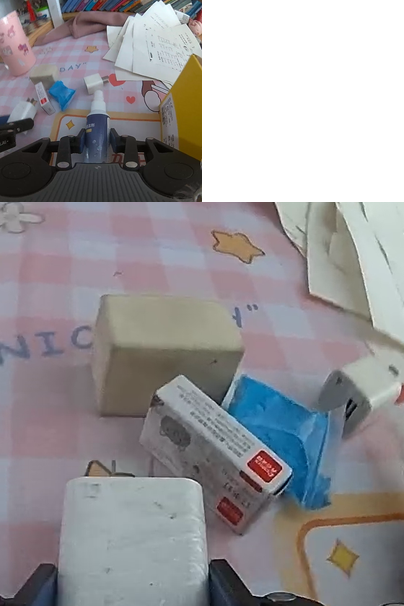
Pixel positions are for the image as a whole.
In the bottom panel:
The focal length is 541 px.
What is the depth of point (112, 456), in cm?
20.7
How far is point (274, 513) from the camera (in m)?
0.21
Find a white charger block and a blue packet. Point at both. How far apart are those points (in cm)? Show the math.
White charger block: pixel (132, 553), depth ≈ 13.9 cm
Blue packet: pixel (287, 434), depth ≈ 20.1 cm
Difference across the image ≈ 6.7 cm
Depth difference = 20.1 − 13.9 = 6.2 cm
Total distance = √(difference across the image² + depth difference²) = √(6.7² + 6.2²) = 9.1 cm
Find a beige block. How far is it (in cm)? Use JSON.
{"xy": [164, 362], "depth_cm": 19.6}
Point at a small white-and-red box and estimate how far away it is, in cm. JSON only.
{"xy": [218, 456], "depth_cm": 18.2}
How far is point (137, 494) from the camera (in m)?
0.15
